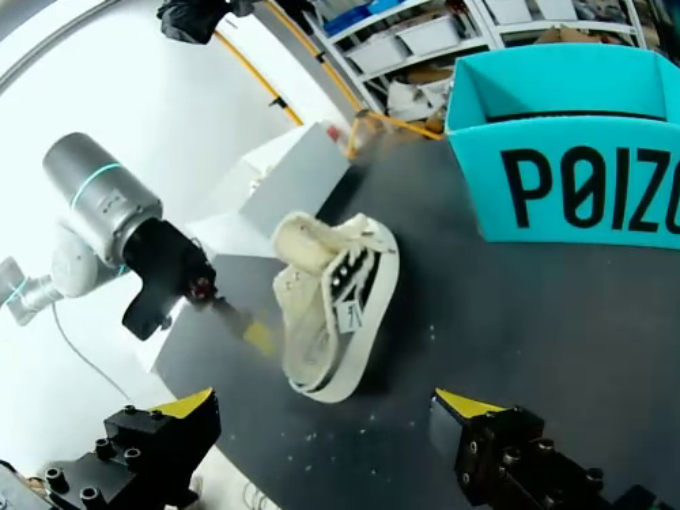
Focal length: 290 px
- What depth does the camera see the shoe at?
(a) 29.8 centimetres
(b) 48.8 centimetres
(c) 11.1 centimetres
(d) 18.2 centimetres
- (a)
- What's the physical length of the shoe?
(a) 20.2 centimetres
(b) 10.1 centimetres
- (a)
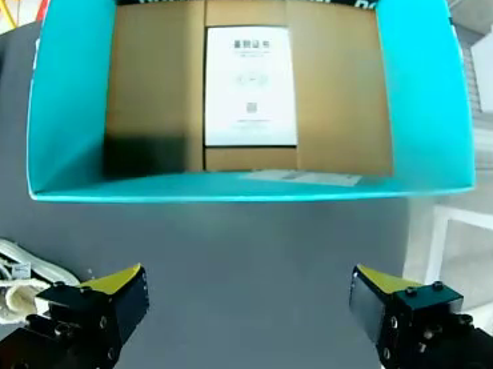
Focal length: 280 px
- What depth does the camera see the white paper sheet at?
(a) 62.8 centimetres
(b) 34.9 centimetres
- (b)
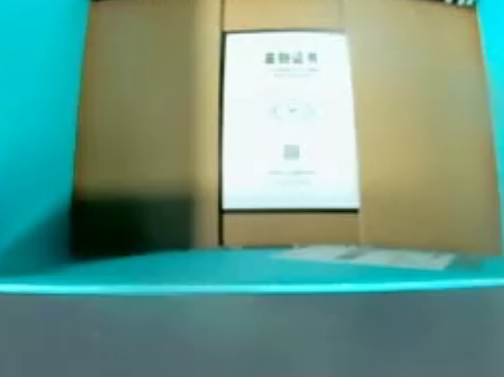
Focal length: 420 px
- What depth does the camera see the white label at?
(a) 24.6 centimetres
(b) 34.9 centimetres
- (b)
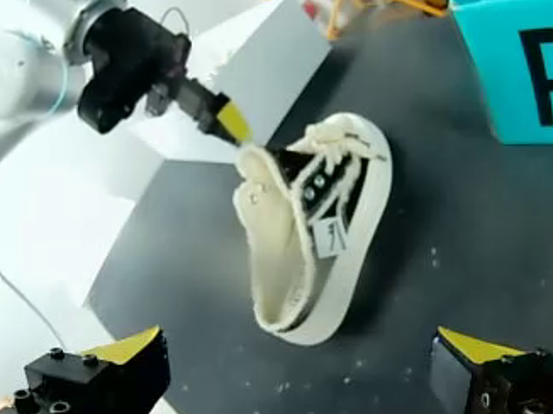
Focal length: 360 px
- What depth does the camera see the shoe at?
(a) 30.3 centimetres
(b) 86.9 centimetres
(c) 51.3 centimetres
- (a)
